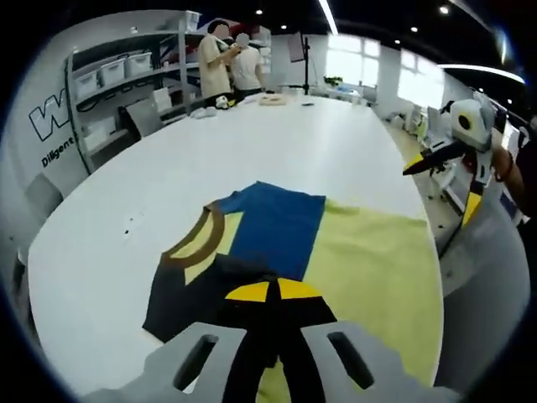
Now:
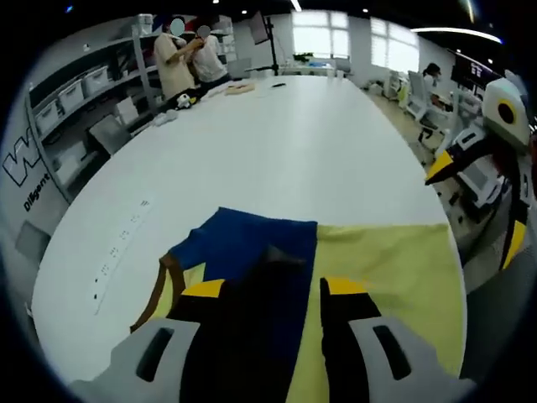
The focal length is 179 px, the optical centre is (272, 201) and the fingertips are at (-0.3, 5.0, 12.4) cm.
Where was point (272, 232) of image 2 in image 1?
[293, 199]
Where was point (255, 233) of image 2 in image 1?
[281, 198]
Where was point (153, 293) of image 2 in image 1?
[194, 228]
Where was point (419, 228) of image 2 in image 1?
[403, 218]
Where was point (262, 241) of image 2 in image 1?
[286, 203]
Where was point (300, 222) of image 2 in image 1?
[314, 195]
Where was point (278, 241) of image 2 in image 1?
[297, 204]
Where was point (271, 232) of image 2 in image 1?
[293, 199]
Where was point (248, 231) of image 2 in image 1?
[277, 197]
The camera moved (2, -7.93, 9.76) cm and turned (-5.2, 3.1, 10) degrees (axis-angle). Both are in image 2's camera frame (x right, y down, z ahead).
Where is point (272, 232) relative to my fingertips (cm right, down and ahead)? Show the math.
Same point in image 1: (293, 199)
Lens distortion: small
Corrected for the turn = (293, 199) rotated by (5.2, -3.1, -10) degrees = (281, 180)
Shift in y = 180 − 232 = -52 px
Pixels from centre = 180 − 201 = -21 px
Depth = (focal length × move down − pixels from centre × move ahead) / shift = (179 × (-7.93) − (-21) × 9.76) / (-52) = (-1419.47 − (-204.96)) / (-52) = -1214.51 / (-52) = 23.4 cm
Right of the camera = (x − centre x) × depth / focal length = (272 − 272) × 23.4 / 179 = 0.0 cm
Down from the camera = (y − centre y) × depth / focal length = (232 − 201) × 23.4 / 179 = 4.1 cm
From the fingertips = (right, down, depth) − fingertips = (0.0, 4.1, 23.4) − (-0.3, 5.0, 12.4) = (0.3, -0.9, 11.0) cm
Would closing now pinch that exact spot? no
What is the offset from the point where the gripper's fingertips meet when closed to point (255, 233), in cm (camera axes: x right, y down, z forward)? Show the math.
Same point in image 1: (281, 198)
Lens distortion: small
Corrected for the turn = (281, 198) rotated by (5.2, -3.1, -10) degrees = (269, 181)
Shift in y = 181 − 233 = -52 px
Pixels from centre = 181 − 201 = -20 px
Depth = (focal length × move down − pixels from centre × move ahead) / shift = (179 × (-7.93) − (-20) × 9.76) / (-52) = (-1419.47 − (-195.2)) / (-52) = -1224.27 / (-52) = 23.5 cm
Right of the camera = (x − centre x) × depth / focal length = (255 − 272) × 23.5 / 179 = -2.2 cm
Down from the camera = (y − centre y) × depth / focal length = (233 − 201) × 23.5 / 179 = 4.2 cm
From the fingertips = (right, down, depth) − fingertips = (-2.2, 4.2, 23.5) − (-0.3, 5.0, 12.4) = (-1.9, -0.8, 11.1) cm
Would closing now pinch that exact spot? no
